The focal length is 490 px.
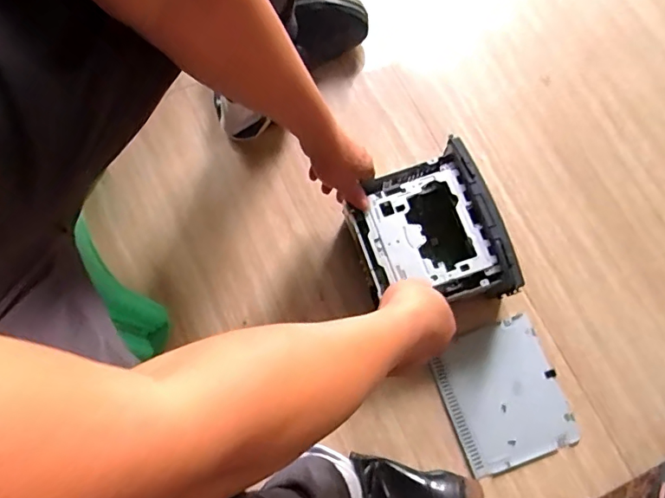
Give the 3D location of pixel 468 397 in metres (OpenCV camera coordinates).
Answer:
(0.186, 0.205, 0.668)

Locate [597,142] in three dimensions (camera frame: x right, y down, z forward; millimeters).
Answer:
(427, -171, 794)

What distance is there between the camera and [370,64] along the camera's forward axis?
138.4 centimetres

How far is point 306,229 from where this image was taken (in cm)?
73.0

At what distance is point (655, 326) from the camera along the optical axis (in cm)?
70.9

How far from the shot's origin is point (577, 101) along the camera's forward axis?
79.7 cm

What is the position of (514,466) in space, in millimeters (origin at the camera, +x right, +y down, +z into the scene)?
(242, 290, 647)

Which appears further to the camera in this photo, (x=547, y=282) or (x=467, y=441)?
(x=547, y=282)

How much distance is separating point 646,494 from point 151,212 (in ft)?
2.63

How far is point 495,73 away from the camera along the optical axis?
0.81 meters

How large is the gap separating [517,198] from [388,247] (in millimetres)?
268

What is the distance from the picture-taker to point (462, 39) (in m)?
1.17

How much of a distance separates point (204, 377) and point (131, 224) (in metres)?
0.57

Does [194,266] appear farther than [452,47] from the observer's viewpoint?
No

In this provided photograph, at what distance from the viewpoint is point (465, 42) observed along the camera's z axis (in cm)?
116.6

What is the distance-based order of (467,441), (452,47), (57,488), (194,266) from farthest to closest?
(452,47)
(194,266)
(467,441)
(57,488)

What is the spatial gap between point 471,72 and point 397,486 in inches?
25.63

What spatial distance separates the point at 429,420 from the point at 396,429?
0.05m

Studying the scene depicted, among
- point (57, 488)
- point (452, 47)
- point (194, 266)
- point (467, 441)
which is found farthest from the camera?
point (452, 47)

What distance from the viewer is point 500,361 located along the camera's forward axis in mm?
690

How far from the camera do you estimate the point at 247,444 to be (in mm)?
223

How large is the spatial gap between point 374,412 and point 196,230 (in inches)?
14.51

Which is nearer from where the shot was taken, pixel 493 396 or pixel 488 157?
pixel 493 396
